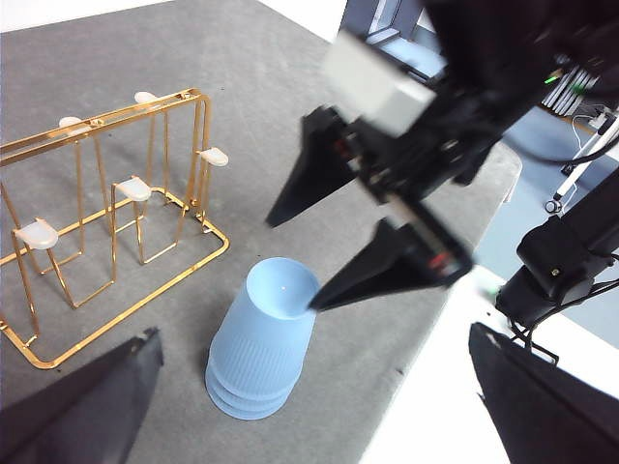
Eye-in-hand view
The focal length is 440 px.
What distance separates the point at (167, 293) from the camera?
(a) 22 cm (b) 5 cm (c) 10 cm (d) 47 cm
(d)
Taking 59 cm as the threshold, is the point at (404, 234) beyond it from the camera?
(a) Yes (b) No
(b)
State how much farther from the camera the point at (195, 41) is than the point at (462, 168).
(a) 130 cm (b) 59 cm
(b)
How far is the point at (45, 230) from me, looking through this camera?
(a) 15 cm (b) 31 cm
(b)
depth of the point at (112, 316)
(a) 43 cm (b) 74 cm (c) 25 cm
(a)
